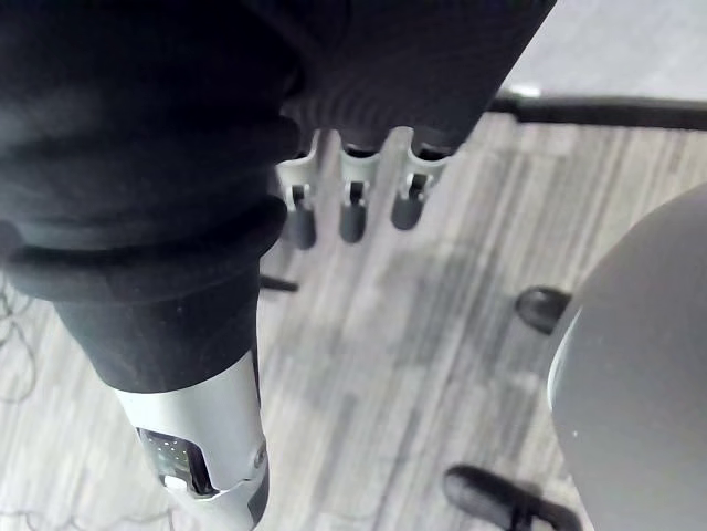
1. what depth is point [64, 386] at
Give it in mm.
1040 mm
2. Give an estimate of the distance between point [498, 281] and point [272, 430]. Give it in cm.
53.9 cm
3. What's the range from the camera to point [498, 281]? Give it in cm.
57.6 cm
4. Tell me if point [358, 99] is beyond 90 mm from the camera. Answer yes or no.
no
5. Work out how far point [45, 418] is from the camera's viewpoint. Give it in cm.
105.1 cm
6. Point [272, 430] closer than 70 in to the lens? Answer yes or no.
yes
